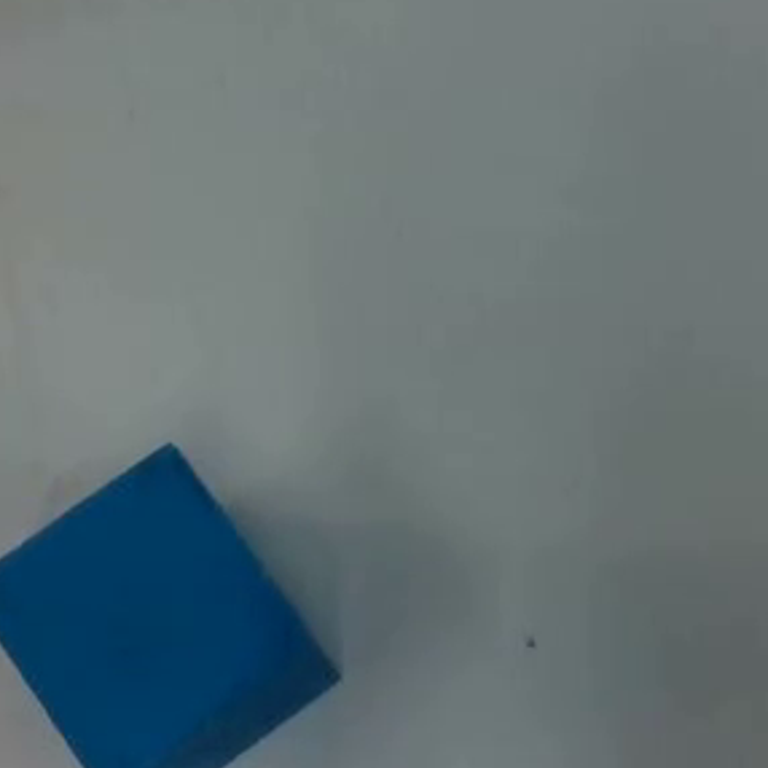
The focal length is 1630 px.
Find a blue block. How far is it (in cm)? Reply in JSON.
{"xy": [143, 621], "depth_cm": 30.7}
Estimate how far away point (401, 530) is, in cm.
36.1
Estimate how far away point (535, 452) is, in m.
0.36
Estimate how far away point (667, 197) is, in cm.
37.9
